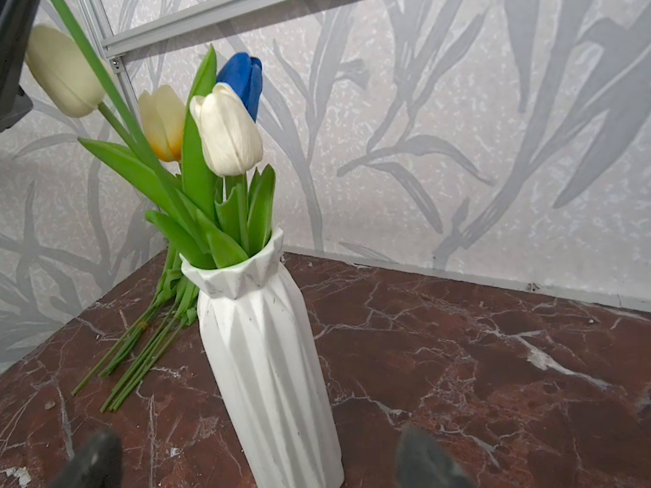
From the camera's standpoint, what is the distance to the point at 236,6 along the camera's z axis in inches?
20.49

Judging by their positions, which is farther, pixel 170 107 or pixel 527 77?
pixel 527 77

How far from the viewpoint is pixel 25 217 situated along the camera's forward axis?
0.62m

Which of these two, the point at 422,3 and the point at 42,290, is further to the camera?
the point at 42,290

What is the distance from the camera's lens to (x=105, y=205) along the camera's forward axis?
0.75 meters

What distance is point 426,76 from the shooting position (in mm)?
505

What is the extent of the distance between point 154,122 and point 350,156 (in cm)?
41.2

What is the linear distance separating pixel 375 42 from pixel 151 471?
21.23 inches

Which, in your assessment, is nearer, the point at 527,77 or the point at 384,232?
the point at 527,77

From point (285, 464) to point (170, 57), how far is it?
0.65 metres

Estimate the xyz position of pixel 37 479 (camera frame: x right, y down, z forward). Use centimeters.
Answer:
(-32.3, 24.8, 39.6)

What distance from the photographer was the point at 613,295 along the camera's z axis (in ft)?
1.72

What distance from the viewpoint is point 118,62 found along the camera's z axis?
0.71 m

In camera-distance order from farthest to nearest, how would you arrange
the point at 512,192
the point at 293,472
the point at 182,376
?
the point at 512,192, the point at 182,376, the point at 293,472

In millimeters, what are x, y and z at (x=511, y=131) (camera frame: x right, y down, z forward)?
(210, -125, 497)

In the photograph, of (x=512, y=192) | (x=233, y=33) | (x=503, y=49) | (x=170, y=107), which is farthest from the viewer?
(x=233, y=33)

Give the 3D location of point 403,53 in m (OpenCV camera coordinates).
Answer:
(0.093, -0.224, 0.501)

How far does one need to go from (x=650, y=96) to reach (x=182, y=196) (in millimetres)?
458

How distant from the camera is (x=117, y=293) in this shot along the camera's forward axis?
26.77 inches

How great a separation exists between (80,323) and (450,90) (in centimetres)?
66.5

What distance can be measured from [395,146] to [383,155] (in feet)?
0.07

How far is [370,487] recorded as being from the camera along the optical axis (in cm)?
36.3

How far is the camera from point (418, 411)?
0.42 m
